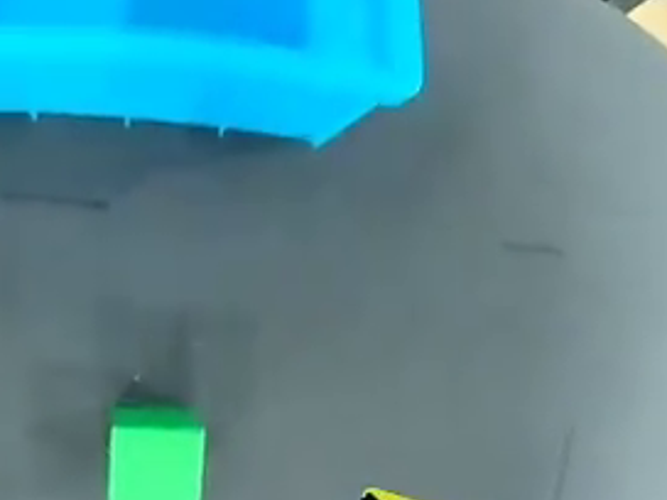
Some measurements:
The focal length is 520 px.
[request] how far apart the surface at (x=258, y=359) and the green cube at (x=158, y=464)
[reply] 2.2 in
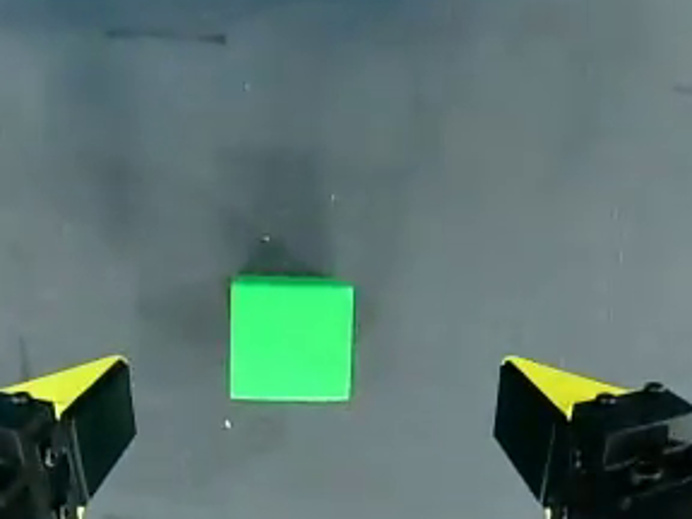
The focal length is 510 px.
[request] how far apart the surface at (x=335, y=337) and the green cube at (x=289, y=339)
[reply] 0.4 in
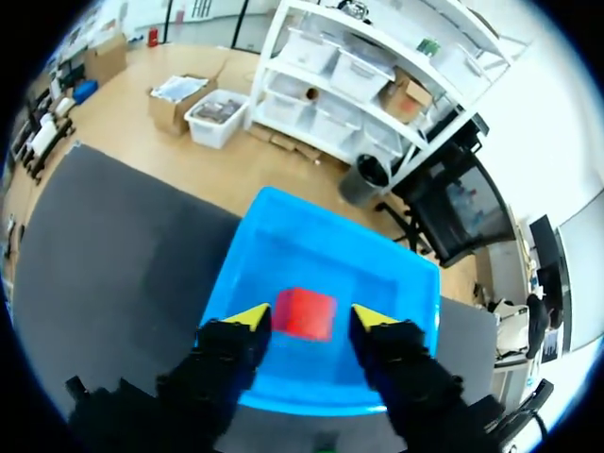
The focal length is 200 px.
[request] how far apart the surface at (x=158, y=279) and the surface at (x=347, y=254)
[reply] 8.2 in
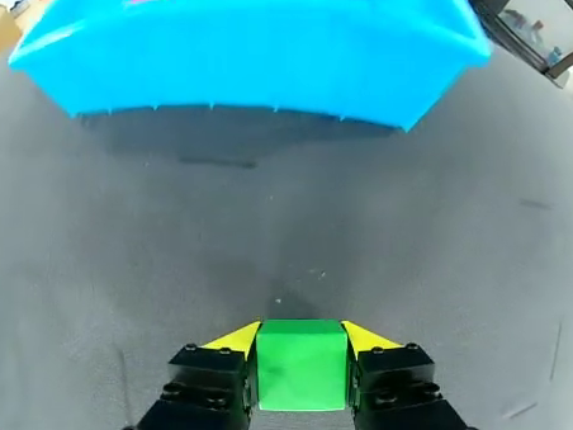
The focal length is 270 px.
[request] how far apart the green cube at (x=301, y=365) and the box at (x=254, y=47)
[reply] 4.6 in
